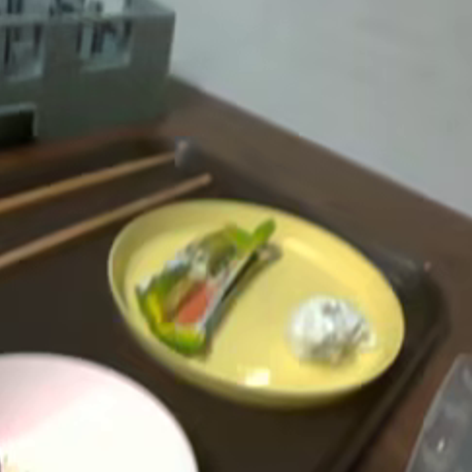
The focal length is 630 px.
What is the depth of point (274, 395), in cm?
32.0
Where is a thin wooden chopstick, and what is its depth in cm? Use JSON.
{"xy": [193, 185], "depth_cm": 50.5}
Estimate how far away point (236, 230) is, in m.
0.44
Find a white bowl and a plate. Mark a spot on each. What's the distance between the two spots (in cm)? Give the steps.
White bowl: pixel (80, 424), depth ~ 25.6 cm
Plate: pixel (249, 366), depth ~ 35.0 cm
Difference in the image plane ~ 6.3 cm
Depth difference = 35.0 - 25.6 = 9.4 cm
Total distance = sqrt(difference in the image plane**2 + depth difference**2) = sqrt(6.3**2 + 9.4**2) = 11.3 cm
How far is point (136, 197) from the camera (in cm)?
47.1
